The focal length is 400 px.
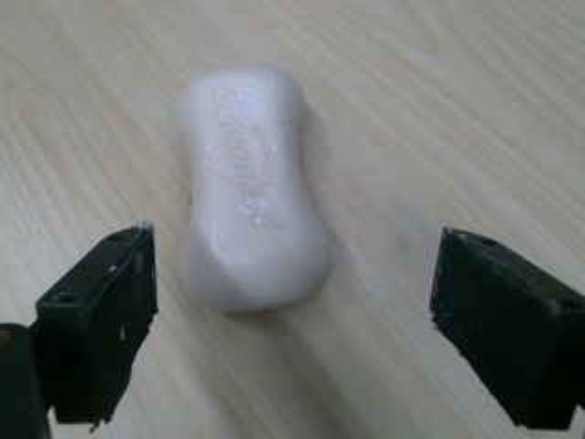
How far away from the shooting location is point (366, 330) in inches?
5.82

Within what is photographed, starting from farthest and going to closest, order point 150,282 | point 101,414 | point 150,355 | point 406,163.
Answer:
point 406,163 > point 150,355 > point 150,282 > point 101,414

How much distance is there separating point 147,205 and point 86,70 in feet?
0.25

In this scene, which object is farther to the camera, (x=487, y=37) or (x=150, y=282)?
(x=487, y=37)

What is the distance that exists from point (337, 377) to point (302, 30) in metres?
0.15

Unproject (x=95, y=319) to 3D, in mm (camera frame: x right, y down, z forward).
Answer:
(-34, 17, 65)

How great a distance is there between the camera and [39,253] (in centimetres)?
14.8

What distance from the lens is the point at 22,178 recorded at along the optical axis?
0.519 ft

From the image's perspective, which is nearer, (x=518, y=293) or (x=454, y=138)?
(x=518, y=293)

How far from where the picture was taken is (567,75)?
189 millimetres

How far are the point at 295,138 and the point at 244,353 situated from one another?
0.08m

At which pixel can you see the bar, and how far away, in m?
[253,202], 0.128 m

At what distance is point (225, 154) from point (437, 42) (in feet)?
0.41

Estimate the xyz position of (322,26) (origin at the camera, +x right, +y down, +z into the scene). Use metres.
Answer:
(0.014, -0.092, 0.192)

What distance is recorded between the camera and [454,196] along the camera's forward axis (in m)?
0.17

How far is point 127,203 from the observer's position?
0.16 meters

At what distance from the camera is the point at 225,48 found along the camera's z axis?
0.18m

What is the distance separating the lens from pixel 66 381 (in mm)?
64
